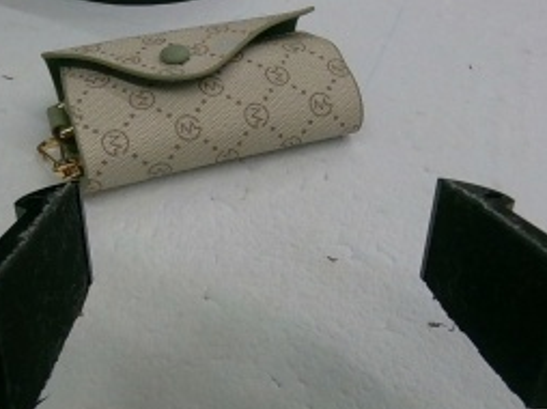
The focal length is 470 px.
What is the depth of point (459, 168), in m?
0.170
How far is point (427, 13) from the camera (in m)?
0.237
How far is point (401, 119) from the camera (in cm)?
18.7
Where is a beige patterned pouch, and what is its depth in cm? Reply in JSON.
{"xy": [203, 106], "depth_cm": 15.6}
